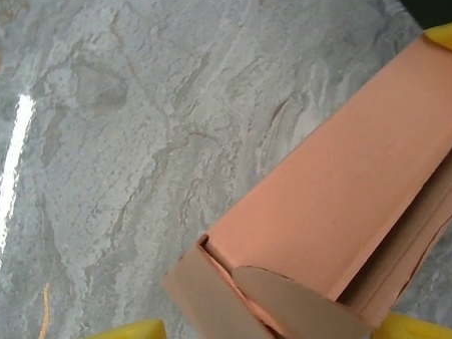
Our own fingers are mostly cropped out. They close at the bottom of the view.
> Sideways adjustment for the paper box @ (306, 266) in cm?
Roughly 0.9 cm right.
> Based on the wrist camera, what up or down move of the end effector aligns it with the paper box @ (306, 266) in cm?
Shift 1.4 cm up to line up.
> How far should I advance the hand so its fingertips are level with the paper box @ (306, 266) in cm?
Around 0.9 cm to go.
